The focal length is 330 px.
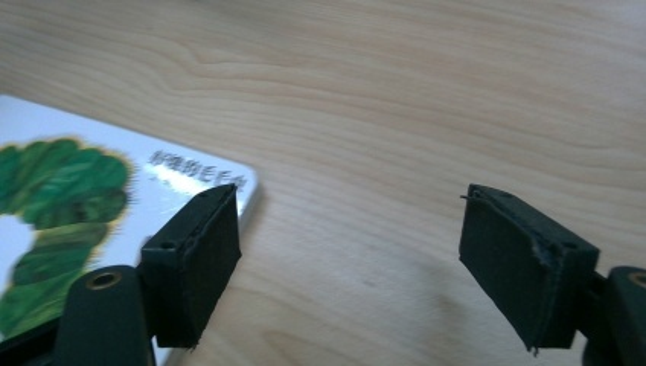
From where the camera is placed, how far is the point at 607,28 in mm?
177

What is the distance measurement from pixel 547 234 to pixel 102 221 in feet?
0.53

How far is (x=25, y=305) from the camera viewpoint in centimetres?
12.8

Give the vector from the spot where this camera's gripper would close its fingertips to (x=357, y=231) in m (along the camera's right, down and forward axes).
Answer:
(0.006, 0.014, 0.029)

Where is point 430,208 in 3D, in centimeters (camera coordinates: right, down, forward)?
(4.6, 1.1, 14.2)

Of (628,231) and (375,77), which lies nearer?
(628,231)

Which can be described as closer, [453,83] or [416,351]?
[416,351]

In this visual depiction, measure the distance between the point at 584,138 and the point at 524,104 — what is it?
29 mm

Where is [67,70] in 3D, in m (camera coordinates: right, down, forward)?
(-0.175, -0.077, 0.226)

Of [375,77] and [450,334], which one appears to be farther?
[375,77]

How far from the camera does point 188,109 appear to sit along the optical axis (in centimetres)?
19.1

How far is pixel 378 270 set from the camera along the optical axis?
132 mm

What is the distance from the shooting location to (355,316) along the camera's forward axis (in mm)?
125

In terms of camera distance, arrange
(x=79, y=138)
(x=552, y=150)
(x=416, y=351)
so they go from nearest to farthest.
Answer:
(x=416, y=351)
(x=552, y=150)
(x=79, y=138)

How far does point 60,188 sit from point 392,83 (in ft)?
0.57

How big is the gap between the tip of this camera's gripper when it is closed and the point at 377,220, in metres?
0.04

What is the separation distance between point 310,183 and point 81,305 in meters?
0.11

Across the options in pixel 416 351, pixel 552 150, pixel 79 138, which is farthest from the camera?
pixel 79 138

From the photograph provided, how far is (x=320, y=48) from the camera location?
0.659 ft

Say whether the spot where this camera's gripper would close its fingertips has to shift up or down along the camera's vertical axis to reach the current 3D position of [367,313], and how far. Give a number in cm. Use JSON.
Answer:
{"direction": "down", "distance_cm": 4.3}

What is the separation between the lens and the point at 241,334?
0.416 feet

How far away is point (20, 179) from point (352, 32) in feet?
0.64

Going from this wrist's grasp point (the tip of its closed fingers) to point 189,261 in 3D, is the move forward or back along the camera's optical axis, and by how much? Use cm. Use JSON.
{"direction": "back", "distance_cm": 5.5}

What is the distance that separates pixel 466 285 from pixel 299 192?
0.261 feet

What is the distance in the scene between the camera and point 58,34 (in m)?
0.25

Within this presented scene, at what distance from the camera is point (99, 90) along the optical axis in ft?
0.69

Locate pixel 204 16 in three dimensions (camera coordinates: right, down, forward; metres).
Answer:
(-0.084, -0.119, 0.235)
